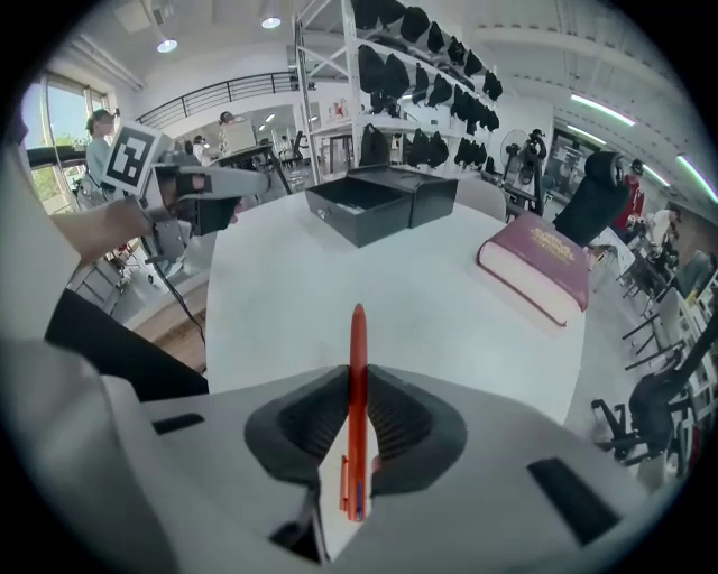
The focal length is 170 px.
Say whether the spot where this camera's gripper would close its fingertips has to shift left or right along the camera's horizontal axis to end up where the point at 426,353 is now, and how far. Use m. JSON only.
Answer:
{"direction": "right", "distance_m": 0.071}

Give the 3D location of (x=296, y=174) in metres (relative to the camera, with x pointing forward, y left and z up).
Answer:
(3.437, 1.427, 2.587)

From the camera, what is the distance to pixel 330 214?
300 millimetres

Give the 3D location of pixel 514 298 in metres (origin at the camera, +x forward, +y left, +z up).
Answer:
(0.172, -0.202, -0.018)

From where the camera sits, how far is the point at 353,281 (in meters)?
0.216

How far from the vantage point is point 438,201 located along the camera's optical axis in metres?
0.299

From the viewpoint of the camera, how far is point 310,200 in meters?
0.367

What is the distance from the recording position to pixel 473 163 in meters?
1.300

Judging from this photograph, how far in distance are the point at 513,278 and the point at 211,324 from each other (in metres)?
0.403

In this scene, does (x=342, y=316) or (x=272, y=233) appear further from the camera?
(x=272, y=233)

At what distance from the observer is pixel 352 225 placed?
246 mm

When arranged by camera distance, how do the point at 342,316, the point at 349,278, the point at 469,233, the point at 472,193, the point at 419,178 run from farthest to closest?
the point at 472,193 → the point at 419,178 → the point at 469,233 → the point at 349,278 → the point at 342,316

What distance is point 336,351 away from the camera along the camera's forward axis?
6.03 inches

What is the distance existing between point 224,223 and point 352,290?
196 millimetres

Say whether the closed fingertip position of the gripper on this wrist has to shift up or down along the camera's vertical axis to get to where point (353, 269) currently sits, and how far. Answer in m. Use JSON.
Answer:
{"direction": "up", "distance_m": 0.074}

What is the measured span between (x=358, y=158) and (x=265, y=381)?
0.969 meters

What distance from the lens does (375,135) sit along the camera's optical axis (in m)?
0.674

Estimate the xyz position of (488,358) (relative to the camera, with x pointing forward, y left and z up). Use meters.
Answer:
(0.131, -0.125, -0.071)

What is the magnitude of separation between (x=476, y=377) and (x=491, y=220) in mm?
377

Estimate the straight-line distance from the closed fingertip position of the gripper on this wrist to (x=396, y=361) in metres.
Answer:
0.057

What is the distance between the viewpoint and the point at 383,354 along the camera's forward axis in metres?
0.148

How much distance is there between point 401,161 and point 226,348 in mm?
4703

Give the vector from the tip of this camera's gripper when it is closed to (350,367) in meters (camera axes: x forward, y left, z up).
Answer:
(0.005, -0.002, -0.005)

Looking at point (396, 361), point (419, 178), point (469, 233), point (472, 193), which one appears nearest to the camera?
point (396, 361)

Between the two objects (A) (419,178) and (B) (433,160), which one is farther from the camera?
(B) (433,160)

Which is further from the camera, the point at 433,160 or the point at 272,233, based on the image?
the point at 433,160

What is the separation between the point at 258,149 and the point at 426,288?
1.883 metres
